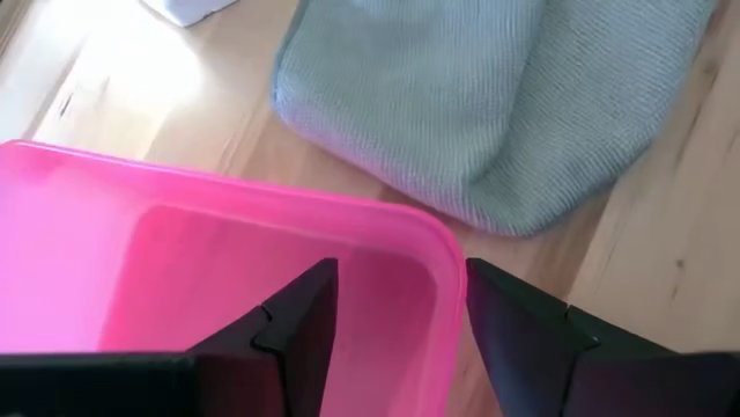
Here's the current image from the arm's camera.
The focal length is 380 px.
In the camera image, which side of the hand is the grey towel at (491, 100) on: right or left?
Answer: Right
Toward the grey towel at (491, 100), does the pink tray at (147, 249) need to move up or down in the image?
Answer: Up
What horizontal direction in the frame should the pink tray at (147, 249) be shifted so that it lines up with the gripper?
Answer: Right
